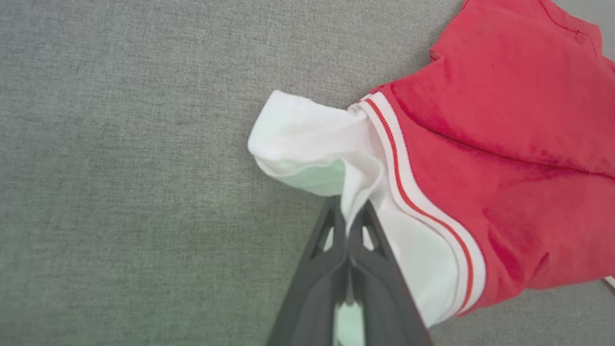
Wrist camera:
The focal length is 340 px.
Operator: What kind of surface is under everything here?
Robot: It's a plain grey surface with a fabric-like texture.
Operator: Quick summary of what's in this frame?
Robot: A dark two-finger gripper is at a piece of white fabric next to a bunched red cloth with a striped band, on a grey surface.
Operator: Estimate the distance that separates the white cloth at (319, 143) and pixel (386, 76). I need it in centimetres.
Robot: Approx. 7.3 cm.
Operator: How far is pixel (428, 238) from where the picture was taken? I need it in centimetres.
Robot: Approx. 12.5 cm.
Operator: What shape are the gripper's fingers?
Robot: Long and tapered
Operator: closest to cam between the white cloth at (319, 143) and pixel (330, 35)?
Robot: The white cloth at (319, 143).
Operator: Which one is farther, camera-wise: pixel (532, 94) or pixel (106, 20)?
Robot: Pixel (532, 94).
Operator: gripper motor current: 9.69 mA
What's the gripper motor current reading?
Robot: The gripper motor current reads 9.69 mA.
